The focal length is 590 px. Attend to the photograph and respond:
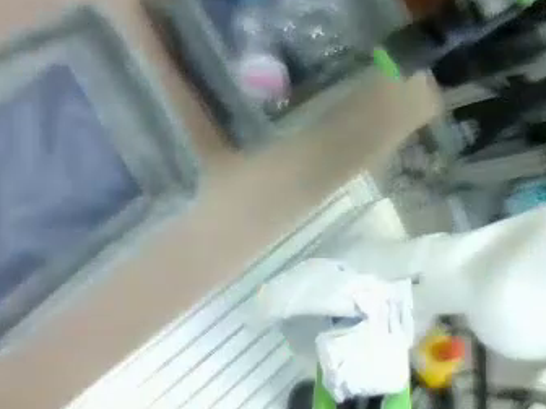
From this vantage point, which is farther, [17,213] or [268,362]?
[268,362]

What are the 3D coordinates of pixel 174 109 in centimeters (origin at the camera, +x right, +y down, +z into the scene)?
(-10.9, -10.5, 64.3)

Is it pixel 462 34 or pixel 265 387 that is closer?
pixel 462 34

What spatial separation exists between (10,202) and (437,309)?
548mm

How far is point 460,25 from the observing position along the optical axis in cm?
31.2

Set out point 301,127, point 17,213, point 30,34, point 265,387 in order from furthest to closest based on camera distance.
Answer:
point 265,387 → point 301,127 → point 17,213 → point 30,34

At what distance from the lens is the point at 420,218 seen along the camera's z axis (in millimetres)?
2095

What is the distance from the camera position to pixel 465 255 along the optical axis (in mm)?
714

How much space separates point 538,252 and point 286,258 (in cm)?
38.2

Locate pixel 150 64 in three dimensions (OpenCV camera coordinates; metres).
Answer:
(-0.136, -0.155, 0.631)

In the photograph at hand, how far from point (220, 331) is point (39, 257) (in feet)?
1.079

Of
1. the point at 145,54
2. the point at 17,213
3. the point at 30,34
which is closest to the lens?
the point at 30,34

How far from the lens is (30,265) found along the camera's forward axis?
53.1 centimetres

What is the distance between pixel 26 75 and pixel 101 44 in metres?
0.081

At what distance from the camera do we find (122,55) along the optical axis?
0.549 metres

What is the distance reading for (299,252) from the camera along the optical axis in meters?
0.888

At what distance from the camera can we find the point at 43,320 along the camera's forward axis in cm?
46.5

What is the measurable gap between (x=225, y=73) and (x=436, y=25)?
312 mm

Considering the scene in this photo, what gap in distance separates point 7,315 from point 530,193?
2.373 metres

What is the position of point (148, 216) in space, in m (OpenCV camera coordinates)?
(-0.118, 0.011, 0.553)

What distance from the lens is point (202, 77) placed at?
0.633 metres

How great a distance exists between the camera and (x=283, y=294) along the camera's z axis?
0.453ft

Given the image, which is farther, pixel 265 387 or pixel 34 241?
pixel 265 387
